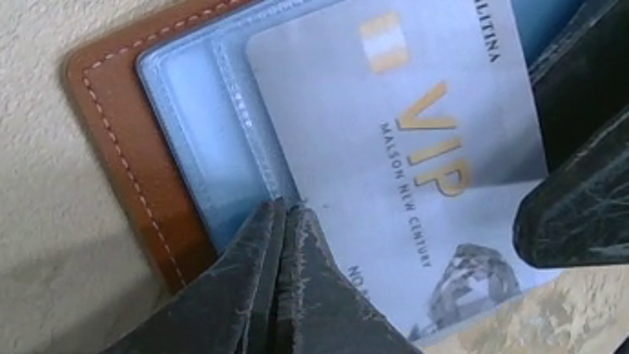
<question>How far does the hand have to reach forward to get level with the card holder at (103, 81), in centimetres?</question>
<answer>I'd say 0.9 cm.</answer>
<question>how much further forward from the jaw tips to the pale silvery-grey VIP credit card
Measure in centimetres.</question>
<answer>1.8 cm forward.</answer>
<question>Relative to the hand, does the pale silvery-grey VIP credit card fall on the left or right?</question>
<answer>I'm going with right.</answer>
